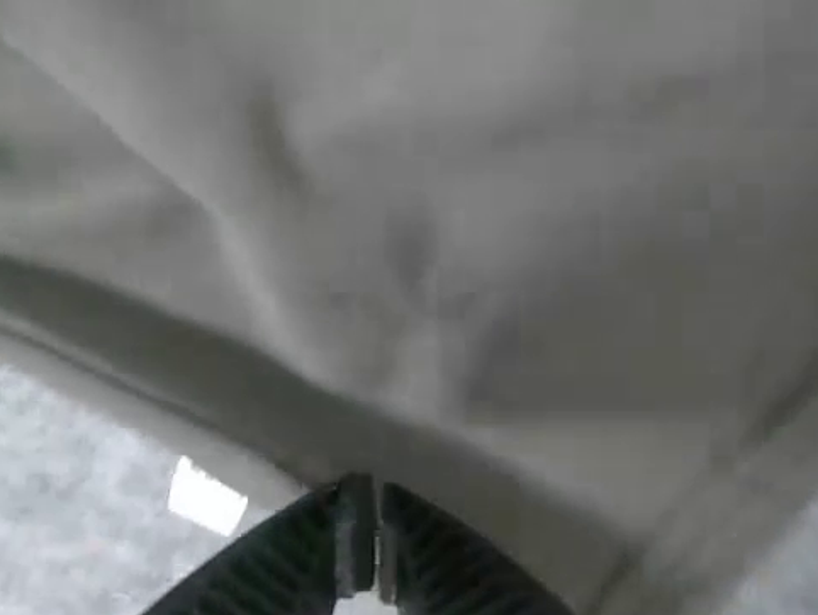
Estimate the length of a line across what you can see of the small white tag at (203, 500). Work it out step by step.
True span ~ 1.7 cm
Endpoints: (171, 479), (237, 522)
Span in pixels = sqrt((237 - 171)**2 + (522 - 479)**2) = 79 px
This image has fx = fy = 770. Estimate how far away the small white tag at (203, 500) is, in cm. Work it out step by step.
Distance = focal length * true span / span in pixels = 770 * 1.7 / 79 = 16.6 cm
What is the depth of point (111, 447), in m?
0.163
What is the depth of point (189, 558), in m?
0.178
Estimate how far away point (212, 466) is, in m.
0.157
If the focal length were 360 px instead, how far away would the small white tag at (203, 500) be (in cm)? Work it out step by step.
Distance = focal length * true span / span in pixels = 360 * 1.7 / 79 = 7.7 cm
